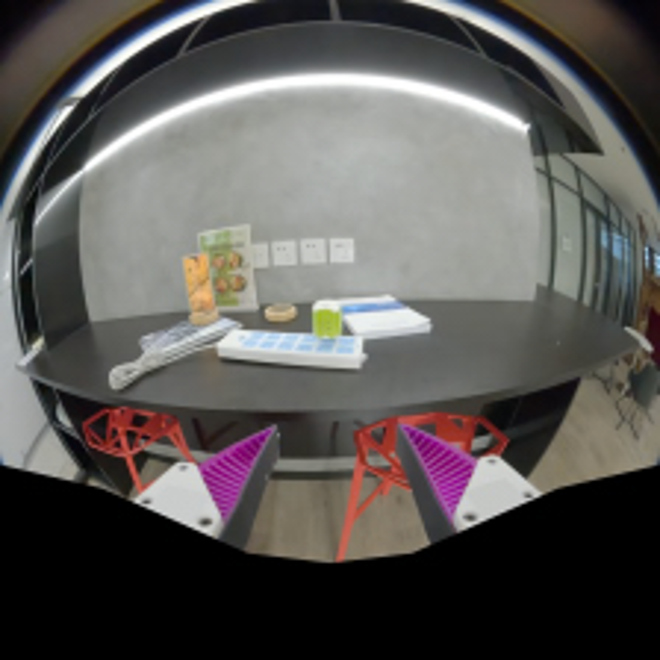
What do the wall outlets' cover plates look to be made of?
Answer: They look like plastic.
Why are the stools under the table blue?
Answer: They're not blue, they're red.
Please determine whether the spot at pixel (x=201, y=428) is closer to the camera than the green cup seen at (x=328, y=316). Answer yes or no.
Answer: No.
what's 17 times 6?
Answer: 17 times 6 is 102.
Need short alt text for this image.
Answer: Gripper facing a cluttered dark table
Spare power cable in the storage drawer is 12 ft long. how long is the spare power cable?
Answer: 12 ft
